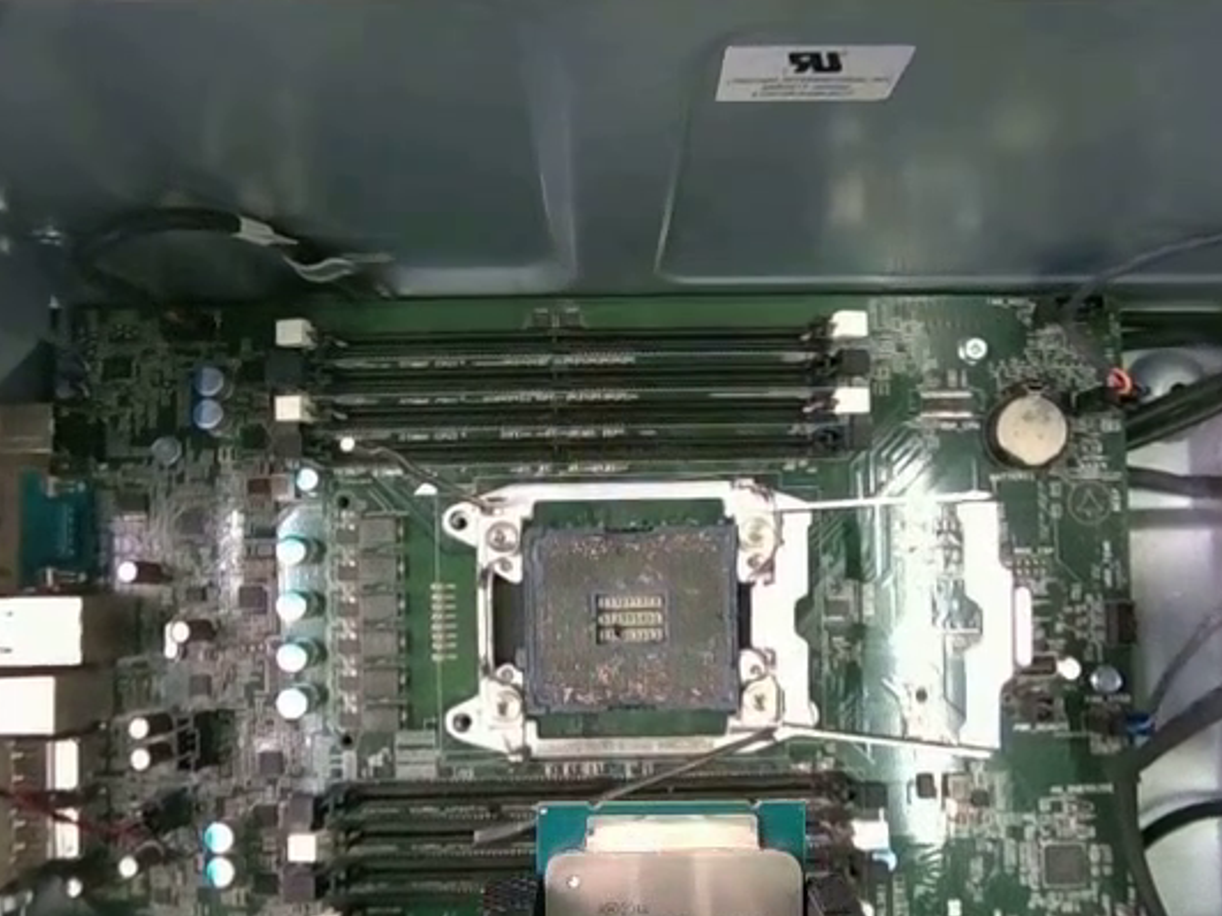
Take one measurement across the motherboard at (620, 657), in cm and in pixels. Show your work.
True size ≈ 28.3 cm
Endpoints: (114, 673), (1131, 641)
Apparent size = √((1131 − 114)² + (673 − 641)²) = 1018 px
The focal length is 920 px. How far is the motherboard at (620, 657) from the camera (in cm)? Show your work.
Depth = focal length × true size ÷ apparent size = 920 × 28.3 ÷ 1018 = 25.6 cm
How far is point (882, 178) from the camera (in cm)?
18.9
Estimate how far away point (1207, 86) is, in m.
0.155
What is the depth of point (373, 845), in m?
0.248
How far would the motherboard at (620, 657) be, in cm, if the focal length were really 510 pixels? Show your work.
Depth = focal length × true size ÷ apparent size = 510 × 28.3 ÷ 1018 = 14.2 cm
